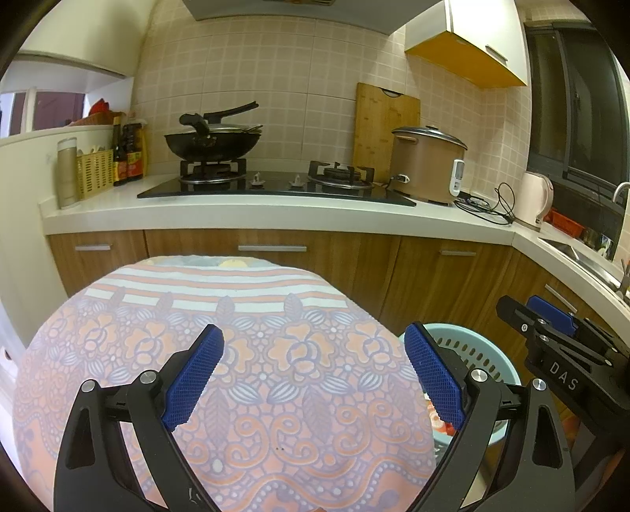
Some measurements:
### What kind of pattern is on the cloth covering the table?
It has a floral pattern with leaves and swirls, plus a band of stripes near the far edge.

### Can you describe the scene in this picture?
This is a kitchen with a white countertop running along a tiled wall, holding a gas stove, a pan, a large pot-shaped appliance and a kettle. A round table covered with a patterned cloth stands in front of wood-grain cabinets. Black gripper arms with blue pads reach in from the bottom and right.

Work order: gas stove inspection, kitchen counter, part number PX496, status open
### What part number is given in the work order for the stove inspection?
PX496

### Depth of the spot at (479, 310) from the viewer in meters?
0.750m.

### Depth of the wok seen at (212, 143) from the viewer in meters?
0.542m.

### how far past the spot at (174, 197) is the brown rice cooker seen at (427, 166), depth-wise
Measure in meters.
0.185m.

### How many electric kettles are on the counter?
There is one electric kettle on the counter.

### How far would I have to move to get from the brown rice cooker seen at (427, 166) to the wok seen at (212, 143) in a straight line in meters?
0.628m.

